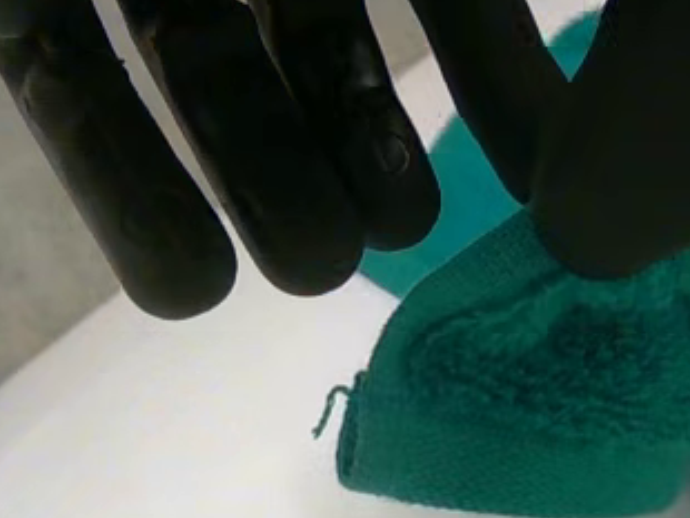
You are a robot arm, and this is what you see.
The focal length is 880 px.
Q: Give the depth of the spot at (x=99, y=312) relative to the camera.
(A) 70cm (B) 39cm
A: A
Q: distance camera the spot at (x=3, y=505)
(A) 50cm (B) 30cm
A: A
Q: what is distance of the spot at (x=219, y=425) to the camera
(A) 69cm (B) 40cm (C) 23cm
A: B
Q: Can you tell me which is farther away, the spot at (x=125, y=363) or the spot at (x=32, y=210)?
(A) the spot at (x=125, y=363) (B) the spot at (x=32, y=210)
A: B
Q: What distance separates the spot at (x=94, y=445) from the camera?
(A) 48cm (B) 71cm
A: A
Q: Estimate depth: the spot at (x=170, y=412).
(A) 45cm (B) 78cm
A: A
